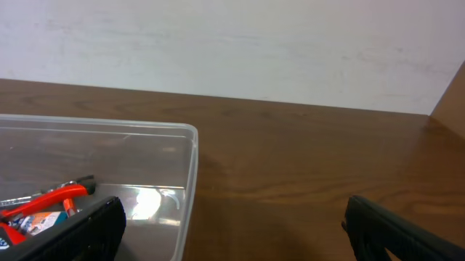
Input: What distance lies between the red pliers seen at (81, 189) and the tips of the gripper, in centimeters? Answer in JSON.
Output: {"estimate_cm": 24.4}
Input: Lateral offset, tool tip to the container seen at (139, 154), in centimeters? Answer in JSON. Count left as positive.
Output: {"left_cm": 11.6}
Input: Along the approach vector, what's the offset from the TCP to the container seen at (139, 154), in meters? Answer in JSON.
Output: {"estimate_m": 0.186}
